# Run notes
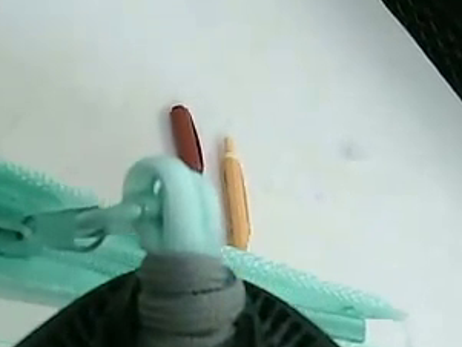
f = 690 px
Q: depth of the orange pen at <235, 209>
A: Estimated at 395 mm.
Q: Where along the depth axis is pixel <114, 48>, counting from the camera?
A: The depth is 409 mm.
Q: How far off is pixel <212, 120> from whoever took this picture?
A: About 416 mm.
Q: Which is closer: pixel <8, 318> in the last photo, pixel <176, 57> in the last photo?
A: I'd say pixel <8, 318> in the last photo.
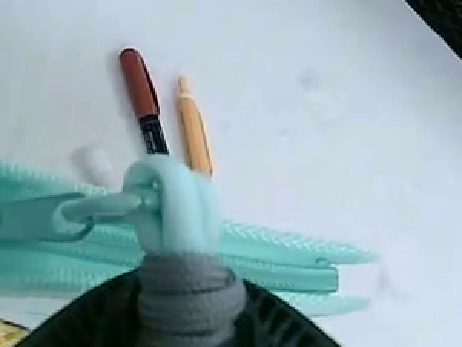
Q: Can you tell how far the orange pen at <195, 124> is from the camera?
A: 390 mm from the camera.
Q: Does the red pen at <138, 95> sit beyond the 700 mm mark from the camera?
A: No.
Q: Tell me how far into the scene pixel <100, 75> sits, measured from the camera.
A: That's 385 mm.
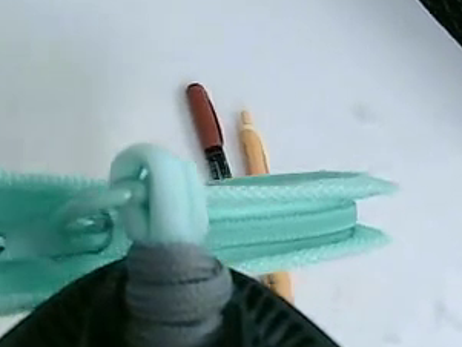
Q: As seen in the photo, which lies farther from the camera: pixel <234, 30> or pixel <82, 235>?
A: Pixel <234, 30> is further away.
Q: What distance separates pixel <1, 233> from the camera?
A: It's roughly 141 mm from the lens.
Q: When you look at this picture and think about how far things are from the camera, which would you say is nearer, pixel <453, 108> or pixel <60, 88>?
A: It looks like pixel <60, 88> is nearer.
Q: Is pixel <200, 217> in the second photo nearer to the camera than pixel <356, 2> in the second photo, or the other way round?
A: Pixel <200, 217> in the second photo is closest.
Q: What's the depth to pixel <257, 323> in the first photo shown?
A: Somewhere near 122 mm.
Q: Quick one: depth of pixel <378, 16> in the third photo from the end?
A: I'd estimate 491 mm.
